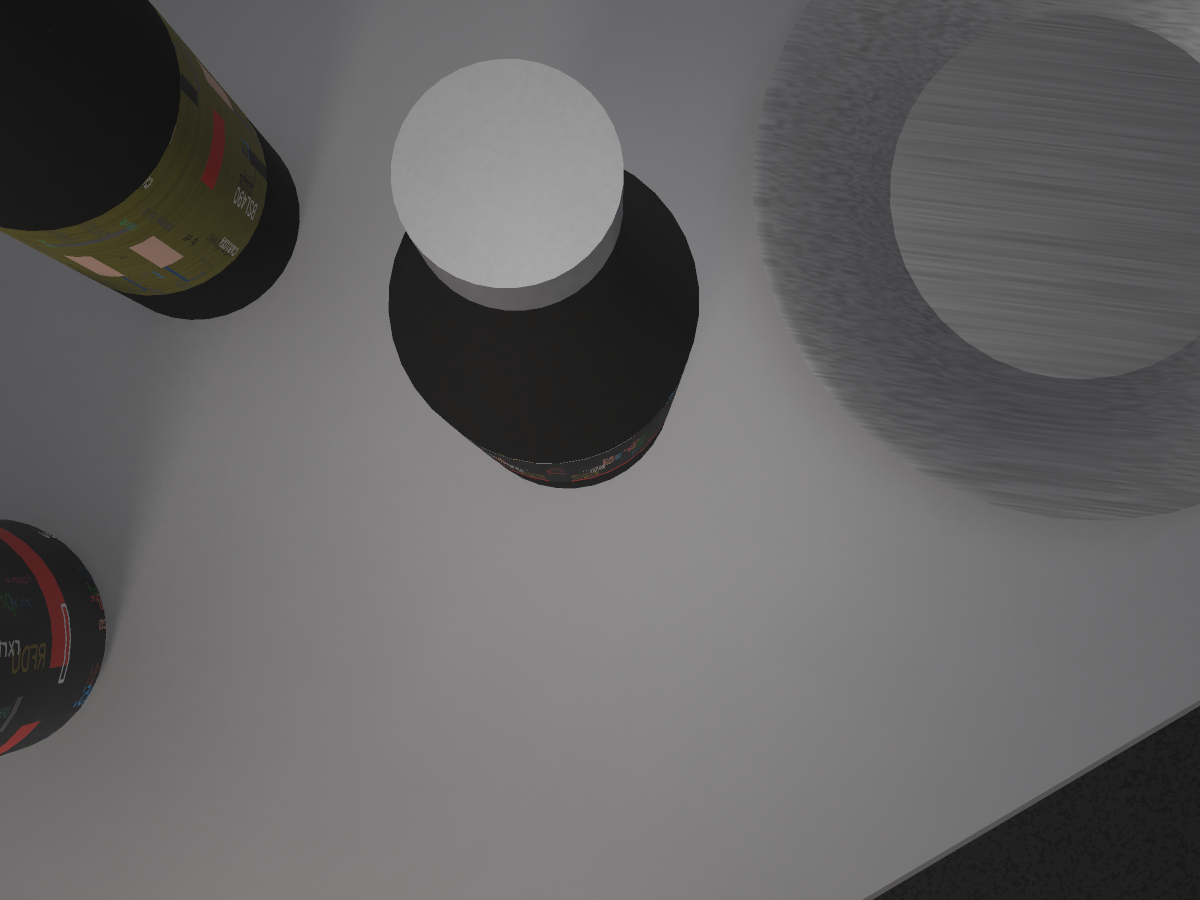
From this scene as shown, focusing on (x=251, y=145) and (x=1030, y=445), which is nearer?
(x=251, y=145)

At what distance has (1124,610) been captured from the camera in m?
0.409

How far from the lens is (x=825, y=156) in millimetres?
408

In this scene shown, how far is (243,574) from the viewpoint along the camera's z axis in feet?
1.355

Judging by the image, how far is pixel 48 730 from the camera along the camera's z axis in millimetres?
395

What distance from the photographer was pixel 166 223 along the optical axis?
32.9 centimetres

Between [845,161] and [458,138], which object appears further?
[845,161]

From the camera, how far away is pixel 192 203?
332mm

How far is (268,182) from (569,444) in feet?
0.506

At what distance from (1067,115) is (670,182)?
11.6 cm

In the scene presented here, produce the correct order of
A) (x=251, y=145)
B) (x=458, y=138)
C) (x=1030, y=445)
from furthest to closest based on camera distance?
(x=1030, y=445) > (x=251, y=145) > (x=458, y=138)

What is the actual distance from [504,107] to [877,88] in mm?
251

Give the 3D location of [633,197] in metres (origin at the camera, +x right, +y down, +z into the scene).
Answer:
(0.006, -0.045, 0.259)

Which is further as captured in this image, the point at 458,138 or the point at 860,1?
the point at 860,1

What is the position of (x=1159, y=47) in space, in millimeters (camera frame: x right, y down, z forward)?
(161, -116, 417)

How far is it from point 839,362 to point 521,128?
0.229m

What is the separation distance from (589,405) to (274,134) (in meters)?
0.205

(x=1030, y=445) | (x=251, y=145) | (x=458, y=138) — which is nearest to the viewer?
(x=458, y=138)

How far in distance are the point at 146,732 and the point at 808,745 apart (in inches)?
7.39

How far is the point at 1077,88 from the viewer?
416 mm

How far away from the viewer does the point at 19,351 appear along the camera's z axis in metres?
0.418

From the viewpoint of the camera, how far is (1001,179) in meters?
0.415

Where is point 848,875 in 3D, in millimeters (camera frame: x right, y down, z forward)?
(70, 119, 405)
